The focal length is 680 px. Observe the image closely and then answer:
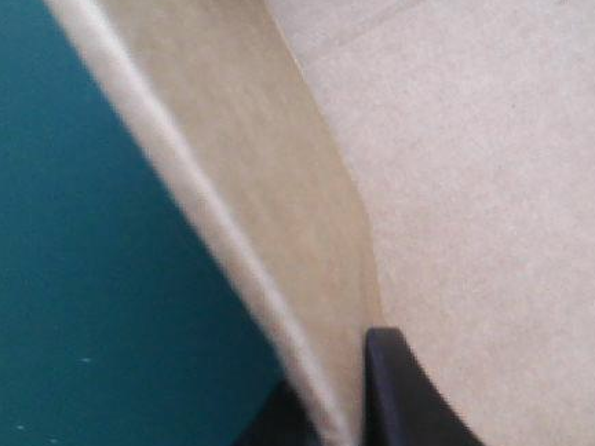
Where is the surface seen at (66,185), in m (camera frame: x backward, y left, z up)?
(-0.194, 0.063, 0.011)

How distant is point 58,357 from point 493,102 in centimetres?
14.5

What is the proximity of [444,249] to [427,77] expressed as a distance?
0.051 metres

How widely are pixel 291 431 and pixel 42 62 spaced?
0.139 m

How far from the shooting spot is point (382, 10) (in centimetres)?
18.5

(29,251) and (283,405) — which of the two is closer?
(283,405)

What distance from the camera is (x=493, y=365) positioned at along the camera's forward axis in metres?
0.207

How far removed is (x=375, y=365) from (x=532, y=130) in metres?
0.116

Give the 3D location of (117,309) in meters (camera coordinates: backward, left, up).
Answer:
(-0.202, 0.051, -0.025)

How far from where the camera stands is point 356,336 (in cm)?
11.2

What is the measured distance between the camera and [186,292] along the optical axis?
7.89 inches

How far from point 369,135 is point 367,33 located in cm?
2.8

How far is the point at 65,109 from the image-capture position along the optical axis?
7.45 inches

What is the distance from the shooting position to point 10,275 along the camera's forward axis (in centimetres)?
20.0

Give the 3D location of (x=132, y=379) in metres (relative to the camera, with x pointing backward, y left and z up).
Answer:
(-0.207, 0.048, -0.046)

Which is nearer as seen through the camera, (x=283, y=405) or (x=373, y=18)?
(x=283, y=405)

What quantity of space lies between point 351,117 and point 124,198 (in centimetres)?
6.8

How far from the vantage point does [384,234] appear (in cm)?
19.8

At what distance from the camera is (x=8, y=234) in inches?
7.78

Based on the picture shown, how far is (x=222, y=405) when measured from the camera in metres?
0.208

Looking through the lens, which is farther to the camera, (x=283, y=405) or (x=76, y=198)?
(x=76, y=198)
